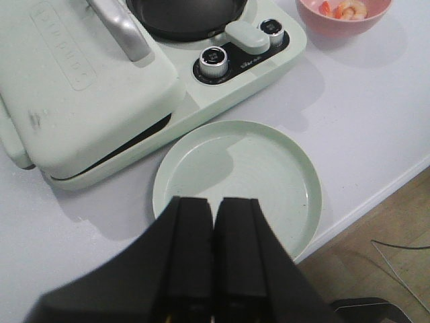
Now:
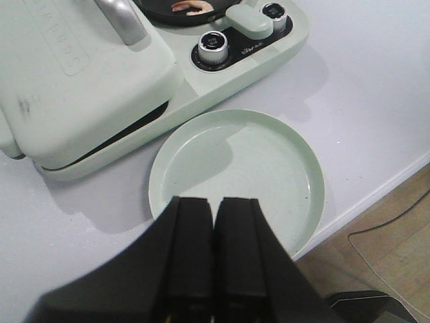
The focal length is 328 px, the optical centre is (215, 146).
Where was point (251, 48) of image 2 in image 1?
[250, 62]
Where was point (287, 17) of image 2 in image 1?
[284, 32]
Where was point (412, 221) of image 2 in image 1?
[411, 227]
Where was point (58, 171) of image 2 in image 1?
[66, 180]
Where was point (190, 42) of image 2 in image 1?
[191, 57]
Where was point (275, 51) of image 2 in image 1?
[272, 65]
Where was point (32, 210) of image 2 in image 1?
[40, 218]
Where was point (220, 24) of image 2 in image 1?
[220, 39]
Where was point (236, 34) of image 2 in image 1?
[235, 49]
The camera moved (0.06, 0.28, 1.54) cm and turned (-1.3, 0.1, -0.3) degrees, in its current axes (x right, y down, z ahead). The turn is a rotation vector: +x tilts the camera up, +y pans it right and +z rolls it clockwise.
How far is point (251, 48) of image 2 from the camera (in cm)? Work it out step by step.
Match in image 1: (250, 62)
Lens distortion: small
Without the rotation = (250, 62) rotated by (1.3, -0.1, 0.3) degrees = (250, 54)
Disparity in y = 54 - 48 = 6 px, too small to triangulate
Estimated depth ≈ 38.0 cm
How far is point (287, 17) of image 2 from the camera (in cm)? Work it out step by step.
Match in image 1: (284, 32)
Lens distortion: small
Without the rotation = (284, 32) rotated by (1.3, -0.1, 0.3) degrees = (285, 24)
Disparity in y = 24 - 17 = 7 px, too small to triangulate
Estimated depth ≈ 40.3 cm
